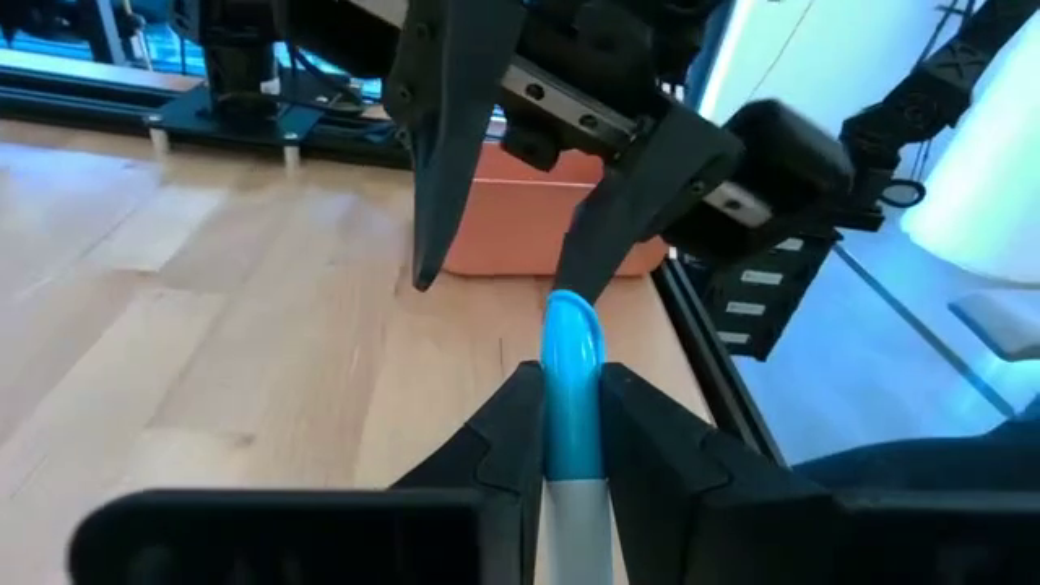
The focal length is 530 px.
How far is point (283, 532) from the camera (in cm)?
3.5
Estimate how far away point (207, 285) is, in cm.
31.6
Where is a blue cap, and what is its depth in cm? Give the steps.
Location: (572, 333)
Edges: (573, 293), (573, 478)
Span in pixels = 478 - 293 = 185 px
Actual span: about 3.7 cm
Distance = focal length * actual span / span in pixels = 530 * 3.7 / 185 = 10.6 cm
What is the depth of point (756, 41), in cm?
258.4
